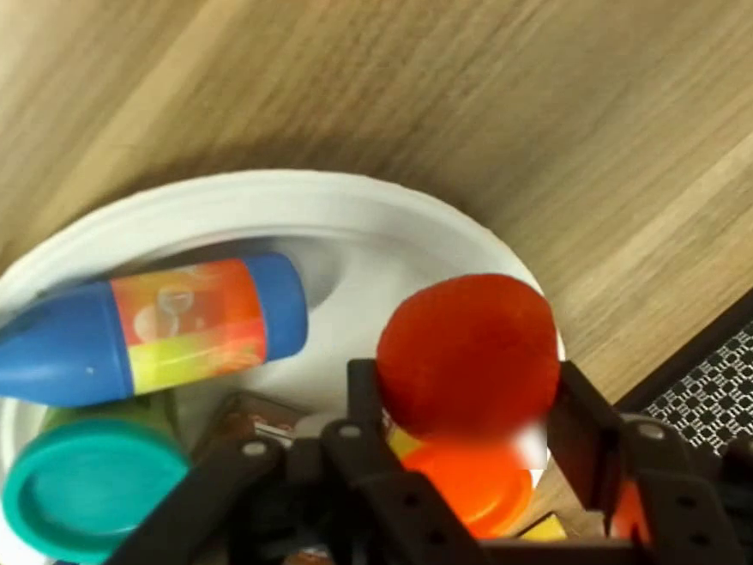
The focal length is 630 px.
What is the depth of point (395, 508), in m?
0.09
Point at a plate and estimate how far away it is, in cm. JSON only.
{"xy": [277, 201], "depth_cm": 17.1}
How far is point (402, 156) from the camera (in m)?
0.20
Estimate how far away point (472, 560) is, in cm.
8.2
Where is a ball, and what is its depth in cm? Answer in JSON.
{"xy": [471, 356], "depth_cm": 14.8}
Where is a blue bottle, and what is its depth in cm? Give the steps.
Position in the image: (88, 344)
Edges: (74, 288), (95, 404)
Apparent size = sqrt((95 - 74)^2 + (404 - 288)^2) = 118 px
Physical size ≈ 3.2 cm
Depth = focal length * physical size / apparent size = 630 * 3.2 / 118 = 17.1 cm
